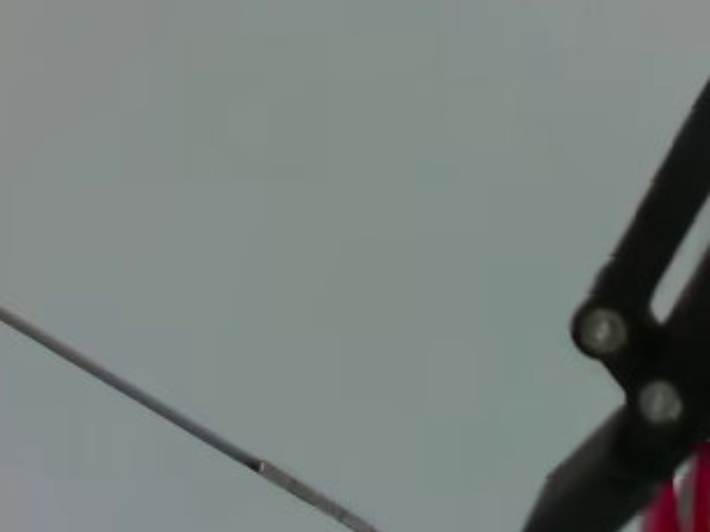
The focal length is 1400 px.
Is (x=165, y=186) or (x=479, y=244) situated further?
(x=479, y=244)

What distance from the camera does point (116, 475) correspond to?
0.377 m

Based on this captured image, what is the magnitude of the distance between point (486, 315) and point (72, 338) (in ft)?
0.530

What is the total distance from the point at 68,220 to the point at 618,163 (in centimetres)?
24.2

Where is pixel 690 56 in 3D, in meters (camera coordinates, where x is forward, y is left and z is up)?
(0.585, -0.134, 0.084)

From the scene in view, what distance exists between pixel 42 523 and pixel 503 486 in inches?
6.85

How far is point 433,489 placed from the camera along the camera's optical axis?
454mm

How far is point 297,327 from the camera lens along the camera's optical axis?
1.402ft

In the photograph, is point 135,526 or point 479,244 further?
point 479,244

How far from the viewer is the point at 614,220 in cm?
53.5

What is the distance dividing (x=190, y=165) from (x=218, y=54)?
0.037 meters

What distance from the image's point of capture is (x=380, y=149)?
462mm

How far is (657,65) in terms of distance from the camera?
0.569 m

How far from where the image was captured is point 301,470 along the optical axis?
0.420 metres

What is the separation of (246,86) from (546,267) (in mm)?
139

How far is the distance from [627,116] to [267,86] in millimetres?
175

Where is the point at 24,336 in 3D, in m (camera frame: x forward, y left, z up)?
(0.366, 0.087, -0.019)

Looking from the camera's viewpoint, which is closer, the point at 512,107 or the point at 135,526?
the point at 135,526

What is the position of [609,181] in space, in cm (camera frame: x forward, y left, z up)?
(53.8, -9.5, 3.2)

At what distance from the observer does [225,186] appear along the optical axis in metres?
0.418

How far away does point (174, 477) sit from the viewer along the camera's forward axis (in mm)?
390
